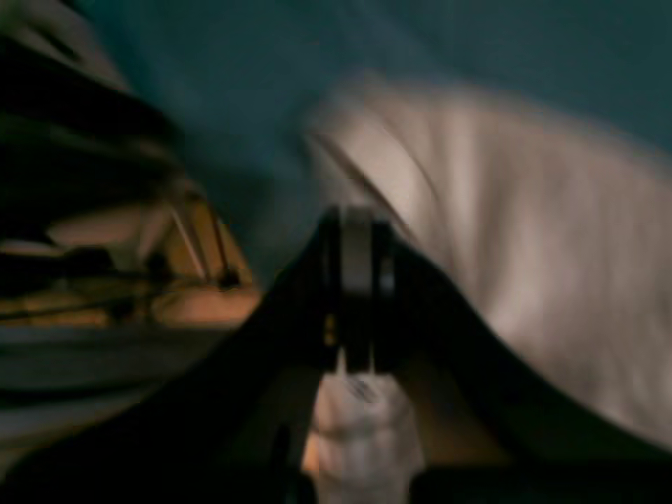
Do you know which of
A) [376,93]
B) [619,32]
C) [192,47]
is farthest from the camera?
[192,47]

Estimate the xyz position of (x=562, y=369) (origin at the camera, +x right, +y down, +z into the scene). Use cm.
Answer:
(9.2, 4.7, 14.8)

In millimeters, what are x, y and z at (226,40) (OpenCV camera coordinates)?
(-81, -158, 292)

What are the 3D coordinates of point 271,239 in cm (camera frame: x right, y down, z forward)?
(-4.0, -0.8, 25.0)

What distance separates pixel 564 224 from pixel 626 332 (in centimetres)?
4.9

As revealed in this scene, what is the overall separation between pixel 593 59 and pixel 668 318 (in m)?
0.11

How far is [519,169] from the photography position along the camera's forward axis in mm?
172

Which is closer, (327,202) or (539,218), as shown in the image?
(539,218)

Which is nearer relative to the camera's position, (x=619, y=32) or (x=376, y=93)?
(x=619, y=32)

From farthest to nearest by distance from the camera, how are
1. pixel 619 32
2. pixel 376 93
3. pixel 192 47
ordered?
pixel 192 47 → pixel 376 93 → pixel 619 32

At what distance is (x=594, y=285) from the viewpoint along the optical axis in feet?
0.48

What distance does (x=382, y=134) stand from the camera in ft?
0.71

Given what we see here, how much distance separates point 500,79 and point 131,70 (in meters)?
0.33

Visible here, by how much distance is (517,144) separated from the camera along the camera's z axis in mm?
174

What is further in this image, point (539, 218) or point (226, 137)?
point (226, 137)

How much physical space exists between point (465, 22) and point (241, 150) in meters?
0.16

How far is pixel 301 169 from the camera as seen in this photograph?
0.800 feet

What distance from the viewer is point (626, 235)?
14.3 cm

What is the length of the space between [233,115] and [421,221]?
16.7cm

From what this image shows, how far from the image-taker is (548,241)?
0.16 meters

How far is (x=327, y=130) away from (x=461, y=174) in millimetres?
91

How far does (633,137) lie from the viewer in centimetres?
14.6

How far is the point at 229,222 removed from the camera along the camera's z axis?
0.27m
